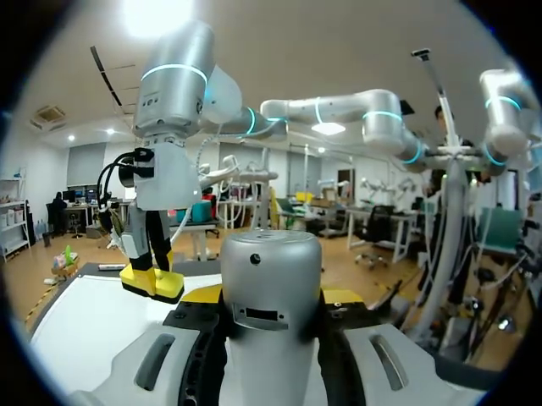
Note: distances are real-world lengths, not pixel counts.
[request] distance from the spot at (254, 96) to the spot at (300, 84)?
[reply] Somewhere around 0.844 m.
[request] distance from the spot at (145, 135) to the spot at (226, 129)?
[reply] Somewhere around 0.294 m.
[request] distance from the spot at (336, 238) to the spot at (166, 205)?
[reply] Somewhere around 4.121 m.
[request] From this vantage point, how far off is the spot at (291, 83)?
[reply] Approximately 2.172 m.
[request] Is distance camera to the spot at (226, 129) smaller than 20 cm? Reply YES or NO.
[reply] NO
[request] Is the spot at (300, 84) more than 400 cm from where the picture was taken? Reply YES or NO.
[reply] NO
